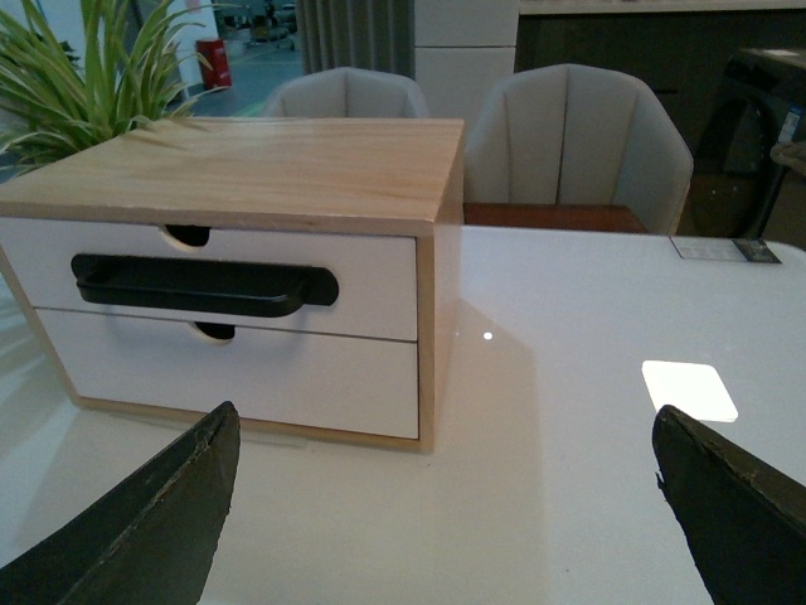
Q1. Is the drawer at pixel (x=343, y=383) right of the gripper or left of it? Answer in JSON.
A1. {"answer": "left"}

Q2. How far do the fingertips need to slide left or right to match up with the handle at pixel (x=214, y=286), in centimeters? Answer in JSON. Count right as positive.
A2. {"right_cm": -13.5}

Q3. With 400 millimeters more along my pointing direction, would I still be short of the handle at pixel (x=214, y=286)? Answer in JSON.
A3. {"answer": false}

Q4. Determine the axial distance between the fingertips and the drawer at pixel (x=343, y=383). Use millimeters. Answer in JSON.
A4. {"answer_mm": 233}

